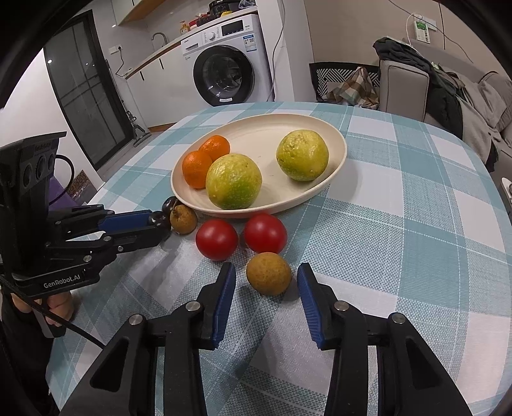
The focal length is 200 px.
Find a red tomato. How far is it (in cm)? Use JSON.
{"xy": [216, 237], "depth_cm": 14.1}
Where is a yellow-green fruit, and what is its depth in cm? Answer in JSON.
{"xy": [303, 152], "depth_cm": 16.5}
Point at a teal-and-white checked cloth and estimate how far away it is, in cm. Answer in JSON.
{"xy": [409, 231], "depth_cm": 14.2}
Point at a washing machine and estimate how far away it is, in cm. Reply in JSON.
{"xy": [224, 57], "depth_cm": 98.4}
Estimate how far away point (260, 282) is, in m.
0.117
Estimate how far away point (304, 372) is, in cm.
9.4
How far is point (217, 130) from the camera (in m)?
0.288
